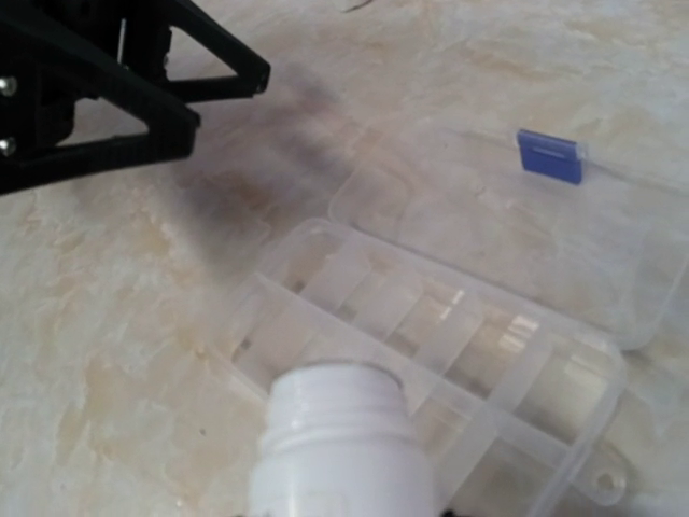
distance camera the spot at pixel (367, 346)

184mm

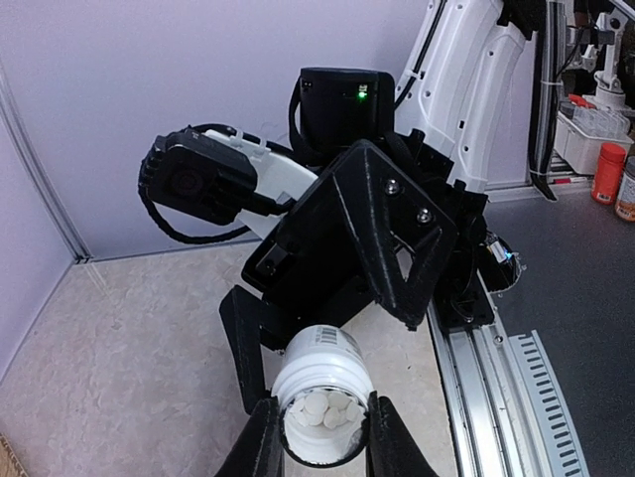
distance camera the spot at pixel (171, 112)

545mm

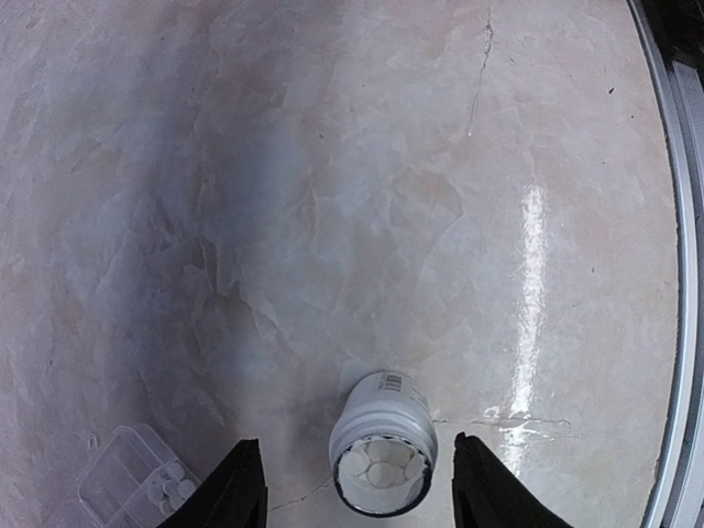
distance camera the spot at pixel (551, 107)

155mm

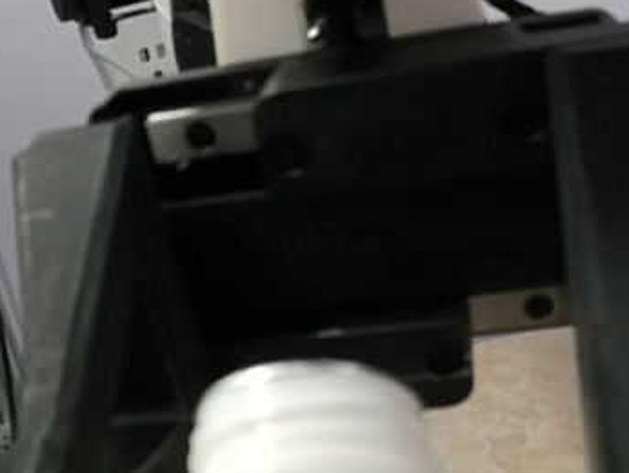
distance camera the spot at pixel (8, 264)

845mm

